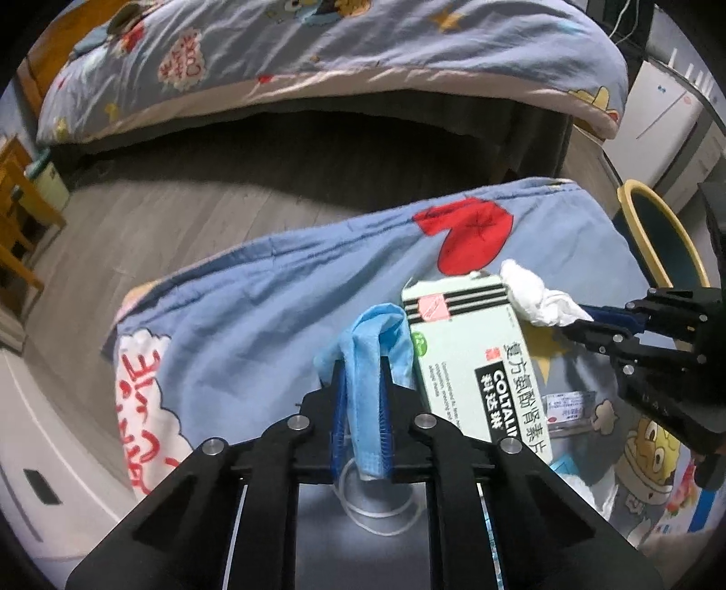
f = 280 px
Q1. Give me the range from the camera to point column 220, row 456. Use mm.
A1. 60 millimetres

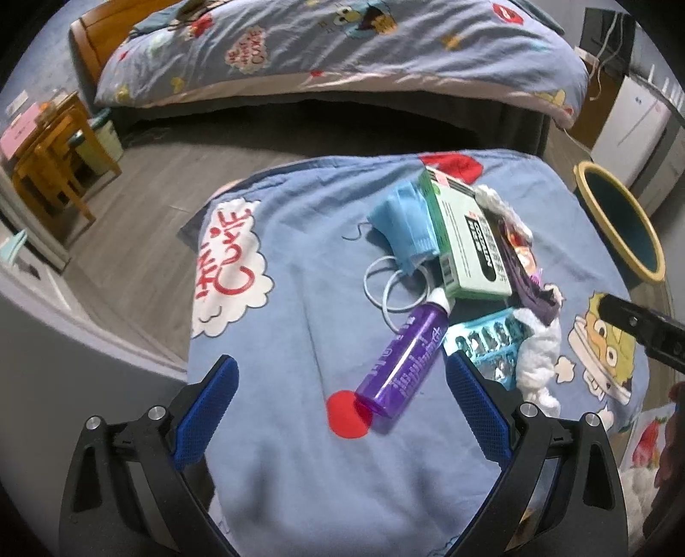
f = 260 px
Q2. Give me the range from the camera to the blue cartoon blanket at column 300, row 266. Use mm.
A2. 229 millimetres

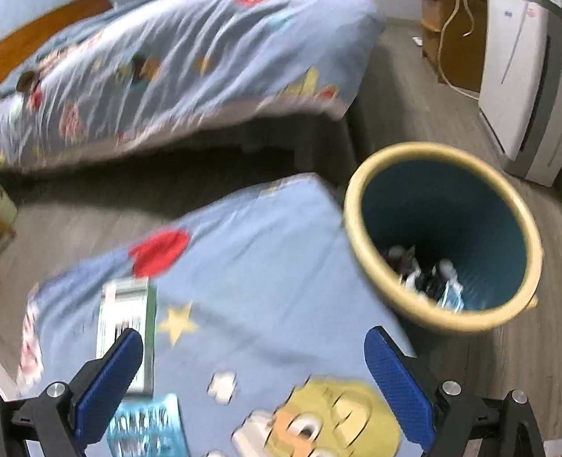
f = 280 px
Q3. Give me the range from the camera to point column 381, row 39. Use mm.
A3. 1581 millimetres

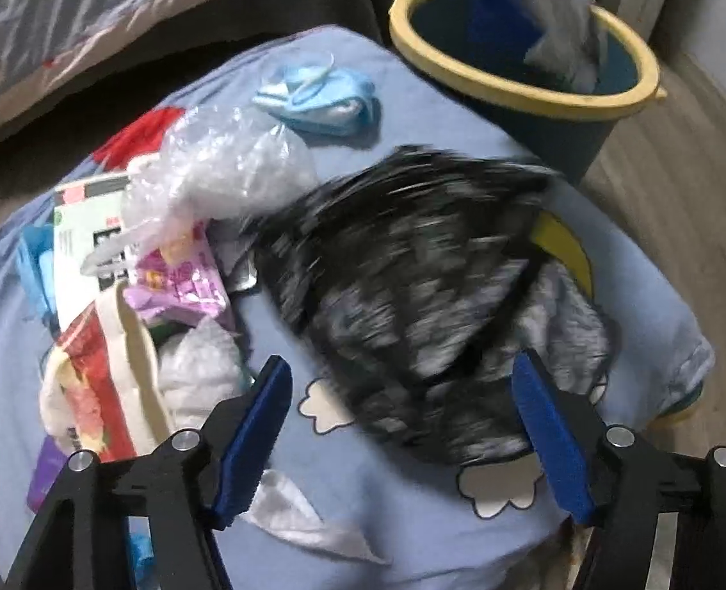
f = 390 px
Q4. Give me the range from the camera to point column 159, row 426. Use mm.
A4. 143 millimetres

